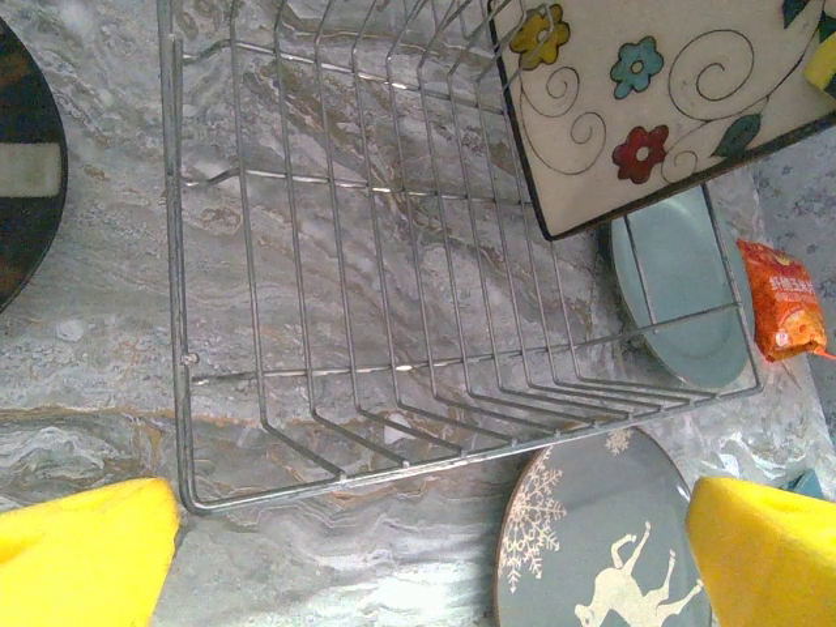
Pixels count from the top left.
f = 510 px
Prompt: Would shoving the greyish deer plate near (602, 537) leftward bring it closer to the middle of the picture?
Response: Yes.

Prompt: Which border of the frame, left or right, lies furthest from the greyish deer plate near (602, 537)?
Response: Left.

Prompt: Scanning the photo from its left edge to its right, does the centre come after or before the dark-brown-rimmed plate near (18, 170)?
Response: After.

